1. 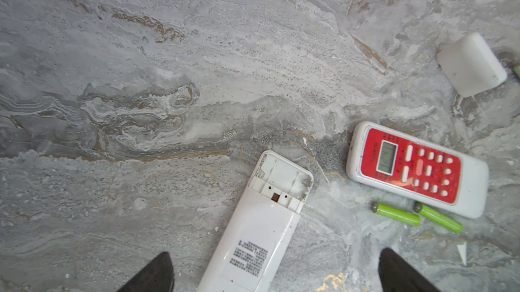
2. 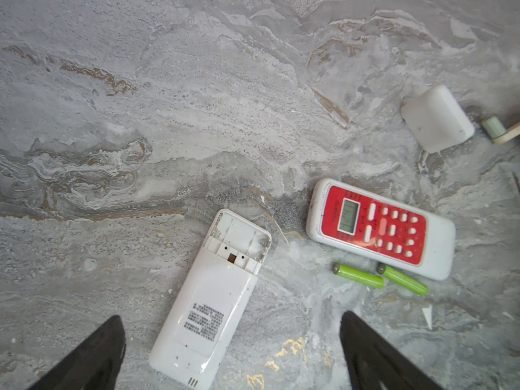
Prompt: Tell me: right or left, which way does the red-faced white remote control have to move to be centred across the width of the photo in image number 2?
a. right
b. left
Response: b. left

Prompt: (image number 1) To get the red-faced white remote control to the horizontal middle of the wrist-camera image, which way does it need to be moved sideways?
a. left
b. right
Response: a. left

